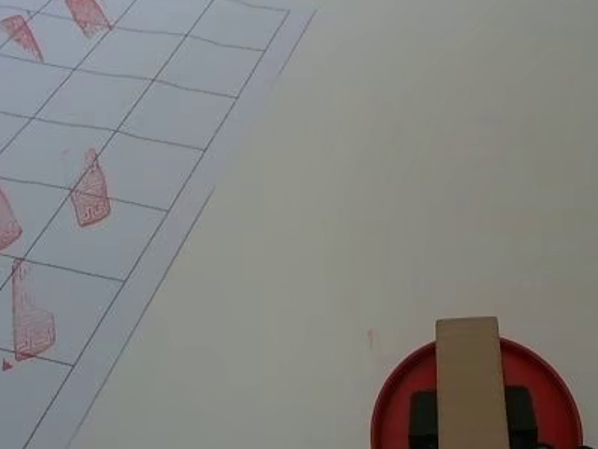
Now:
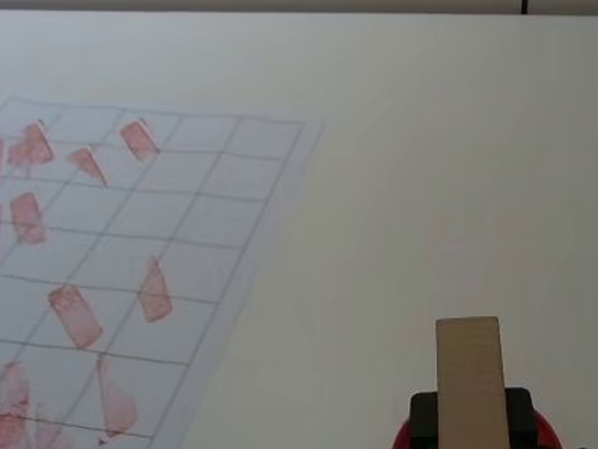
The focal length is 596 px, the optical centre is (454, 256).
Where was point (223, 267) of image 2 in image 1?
[177, 168]
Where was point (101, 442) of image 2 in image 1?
[7, 365]
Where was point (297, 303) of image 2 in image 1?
[263, 218]
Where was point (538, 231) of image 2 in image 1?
[555, 156]
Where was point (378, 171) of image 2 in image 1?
[371, 71]
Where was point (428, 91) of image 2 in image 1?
out of view
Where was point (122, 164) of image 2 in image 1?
[65, 39]
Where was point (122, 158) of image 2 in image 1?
[65, 32]
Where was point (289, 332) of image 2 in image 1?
[251, 251]
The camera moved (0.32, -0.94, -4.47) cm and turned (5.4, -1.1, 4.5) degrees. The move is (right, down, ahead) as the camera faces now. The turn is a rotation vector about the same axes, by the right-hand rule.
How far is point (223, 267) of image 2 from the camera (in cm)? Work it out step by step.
Match in image 1: (177, 168)
Lens distortion: small
Without the rotation = (177, 168) rotated by (-5.4, 1.1, -4.5) degrees = (189, 246)
Disparity in x = 189 - 223 = -34 px
Pixels from centre = 189 - 454 = -265 px
Depth = (focal length * move right - pixels from centre * move ahead) / disparity = (596 * 0.32 - (-265) * (-4.47)) / (-34) = (190.72 - 1184.55) / (-34) = -993.83 / (-34) = 29.2 cm
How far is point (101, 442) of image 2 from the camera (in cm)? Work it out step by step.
Match in image 1: (7, 365)
Lens distortion: small
Without the rotation = (7, 365) rotated by (-5.4, 1.1, -4.5) degrees = (26, 457)
Disparity in x = 26 - 101 = -75 px
Pixels from centre = 26 - 454 = -428 px
Depth = (focal length * move right - pixels from centre * move ahead) / disparity = (596 * 0.32 - (-428) * (-4.47)) / (-75) = (190.72 - 1913.16) / (-75) = -1722.44 / (-75) = 23.0 cm
